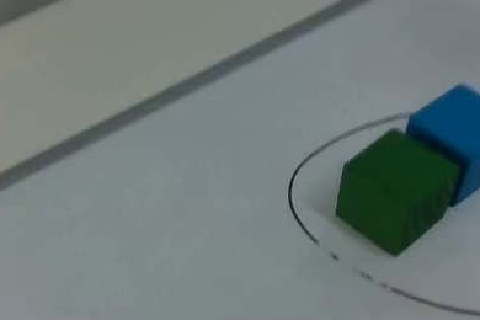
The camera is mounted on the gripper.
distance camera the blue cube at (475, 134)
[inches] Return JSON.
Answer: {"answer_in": 18.8}
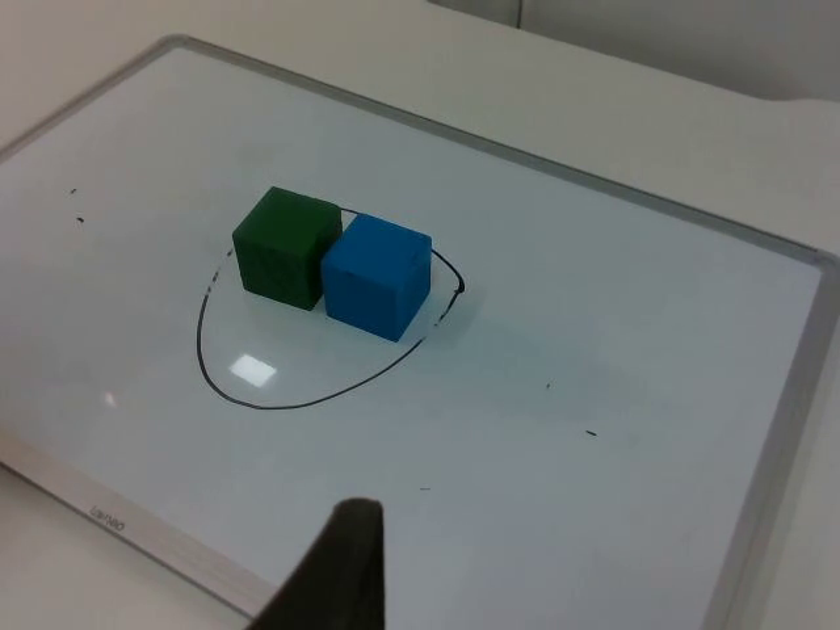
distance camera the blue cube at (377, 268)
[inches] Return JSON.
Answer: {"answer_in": 18.0}
